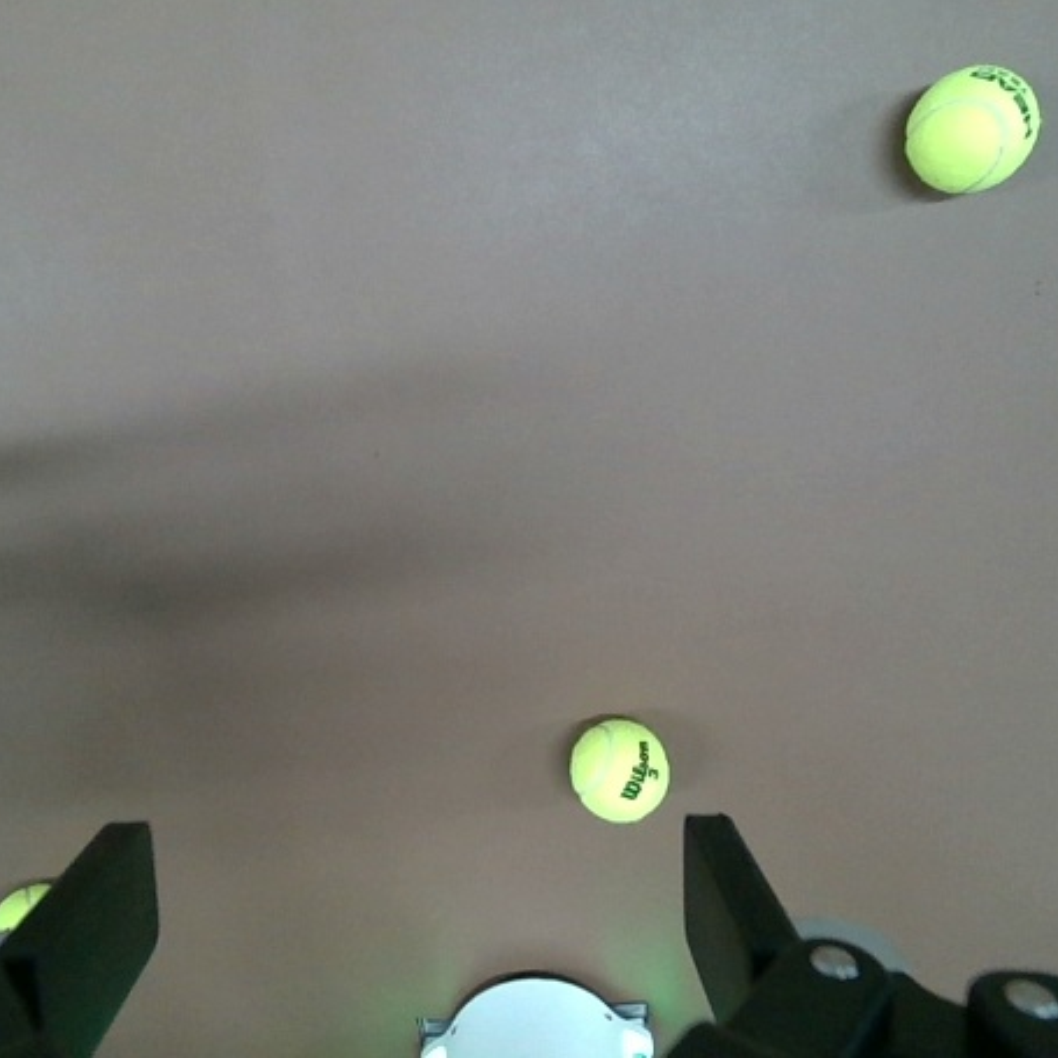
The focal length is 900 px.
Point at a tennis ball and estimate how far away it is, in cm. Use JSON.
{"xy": [973, 126], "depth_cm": 48.1}
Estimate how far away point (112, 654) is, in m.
0.646
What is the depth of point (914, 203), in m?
0.544
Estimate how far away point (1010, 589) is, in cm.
61.2
